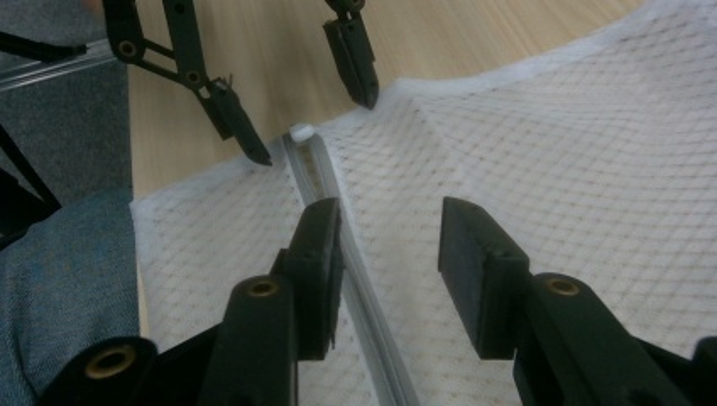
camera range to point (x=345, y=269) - 16 centimeters.
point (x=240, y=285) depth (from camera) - 7 centimeters.
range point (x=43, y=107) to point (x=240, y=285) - 131 centimeters.
